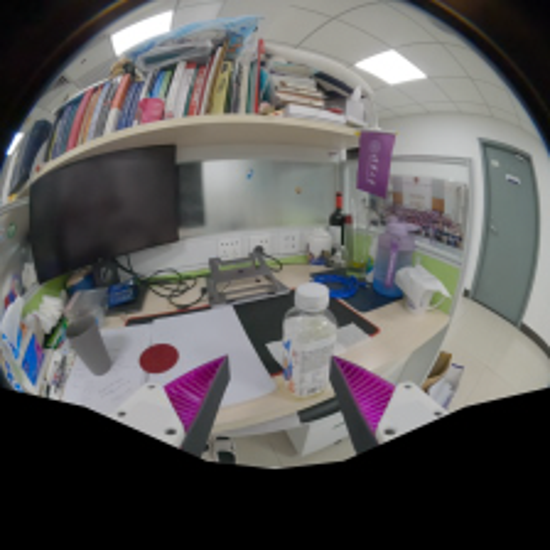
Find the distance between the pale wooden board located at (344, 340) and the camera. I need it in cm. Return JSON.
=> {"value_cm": 41.8}
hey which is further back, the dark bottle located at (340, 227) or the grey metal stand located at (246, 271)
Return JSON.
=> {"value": "dark bottle"}
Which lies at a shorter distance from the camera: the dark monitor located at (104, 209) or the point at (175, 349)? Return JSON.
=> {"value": "point at (175, 349)"}
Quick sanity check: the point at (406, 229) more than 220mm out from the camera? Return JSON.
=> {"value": true}
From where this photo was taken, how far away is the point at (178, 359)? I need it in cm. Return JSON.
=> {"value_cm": 35.5}
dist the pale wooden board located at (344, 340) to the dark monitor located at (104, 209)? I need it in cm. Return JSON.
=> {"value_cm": 71.5}
